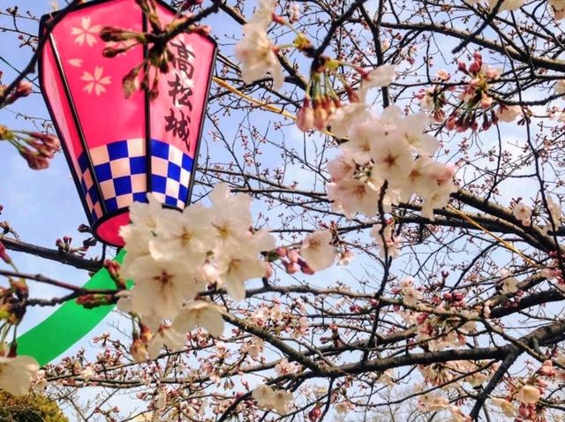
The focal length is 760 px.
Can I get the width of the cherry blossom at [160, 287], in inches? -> About 1.3 inches.
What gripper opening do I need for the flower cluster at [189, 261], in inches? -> About 3.4 inches.
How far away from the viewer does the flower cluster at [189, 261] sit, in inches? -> About 15.8 inches.
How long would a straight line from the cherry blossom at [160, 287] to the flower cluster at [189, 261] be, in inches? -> About 1.0 inches.
